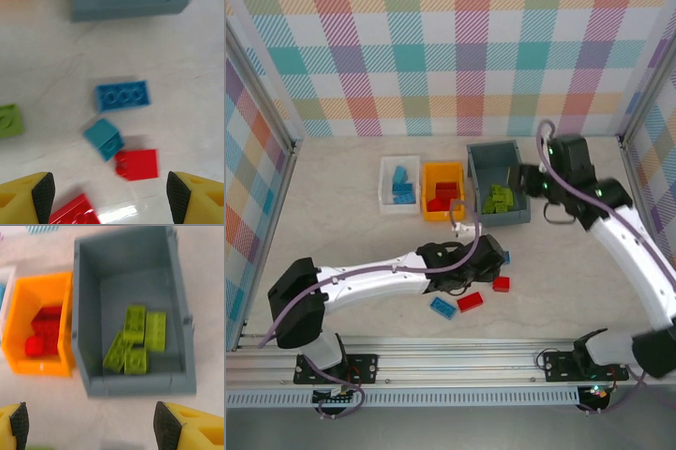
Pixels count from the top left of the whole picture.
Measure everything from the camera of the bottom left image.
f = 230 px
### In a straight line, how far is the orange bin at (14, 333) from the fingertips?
35.2cm.

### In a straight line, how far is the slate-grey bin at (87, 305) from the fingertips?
28.0cm.

